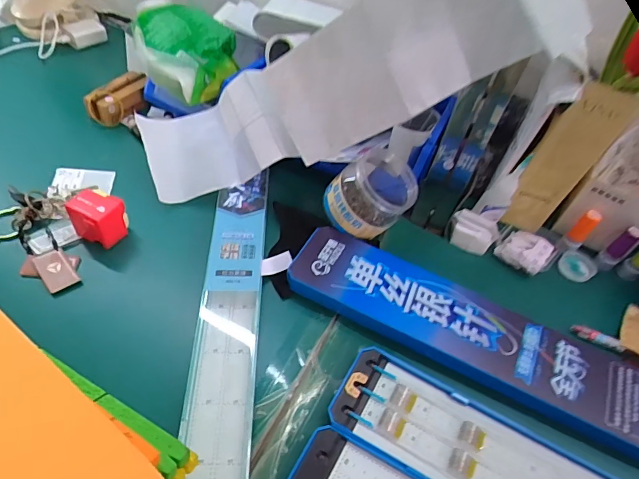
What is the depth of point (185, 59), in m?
0.51
